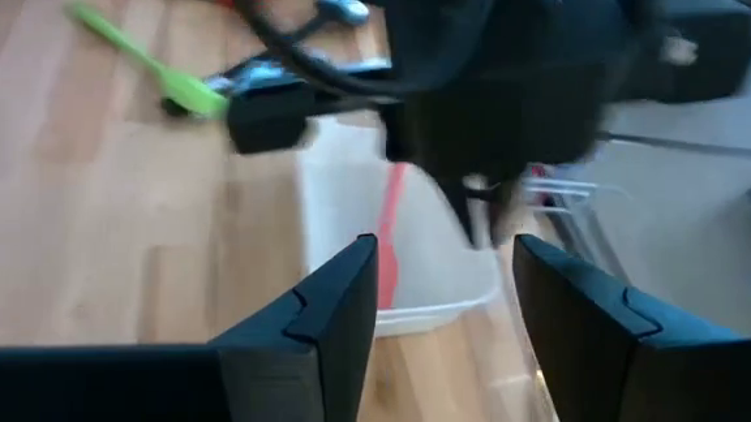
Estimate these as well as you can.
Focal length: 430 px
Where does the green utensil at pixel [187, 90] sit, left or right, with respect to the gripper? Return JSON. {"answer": "left"}
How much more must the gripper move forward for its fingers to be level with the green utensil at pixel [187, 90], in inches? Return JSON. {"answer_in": 12.1}
